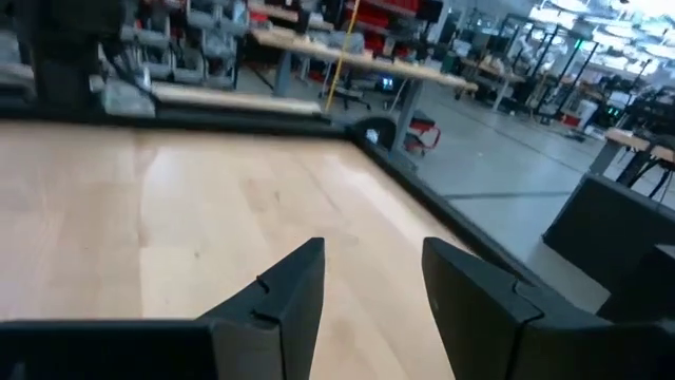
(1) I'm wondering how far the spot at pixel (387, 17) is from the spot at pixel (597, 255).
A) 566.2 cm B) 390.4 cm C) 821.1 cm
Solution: B
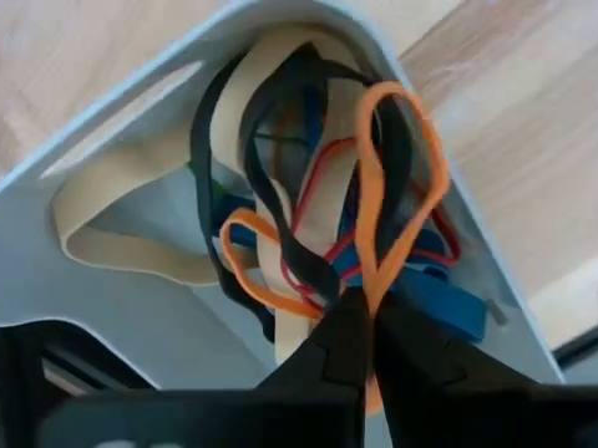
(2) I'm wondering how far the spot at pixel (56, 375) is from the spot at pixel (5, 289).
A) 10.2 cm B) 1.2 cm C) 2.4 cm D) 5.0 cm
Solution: A
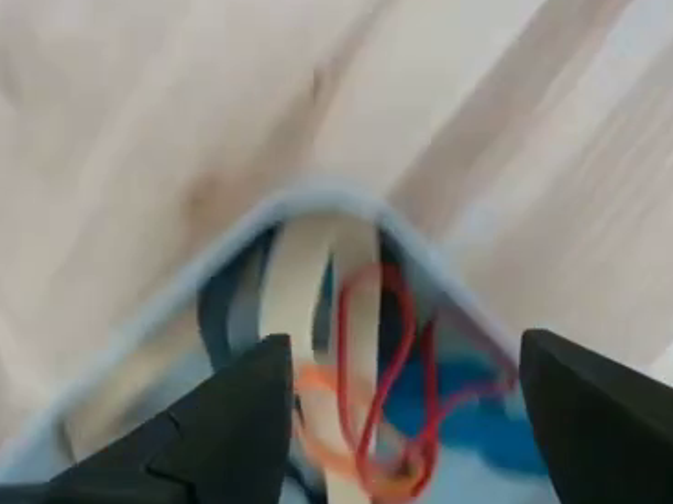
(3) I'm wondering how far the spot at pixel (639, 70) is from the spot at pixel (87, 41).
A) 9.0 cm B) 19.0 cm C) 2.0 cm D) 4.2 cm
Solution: B
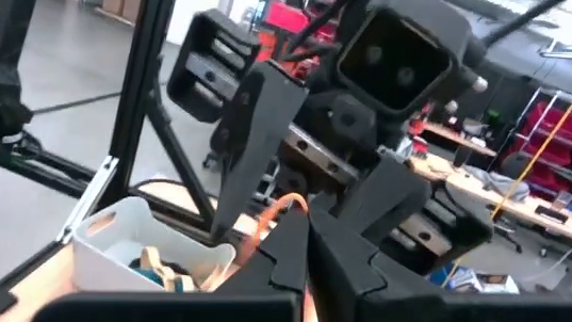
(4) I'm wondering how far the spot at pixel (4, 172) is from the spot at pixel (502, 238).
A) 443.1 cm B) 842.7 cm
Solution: A
